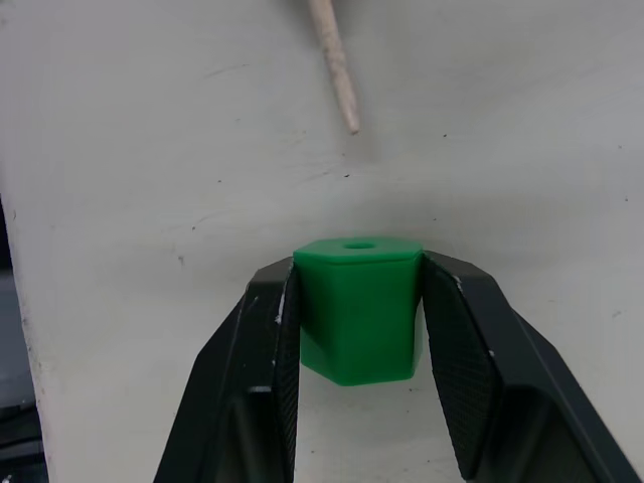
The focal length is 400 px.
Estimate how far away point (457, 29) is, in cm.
10.2
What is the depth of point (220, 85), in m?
0.106
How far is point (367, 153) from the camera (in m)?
0.106
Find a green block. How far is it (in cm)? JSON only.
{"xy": [360, 297], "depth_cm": 8.5}
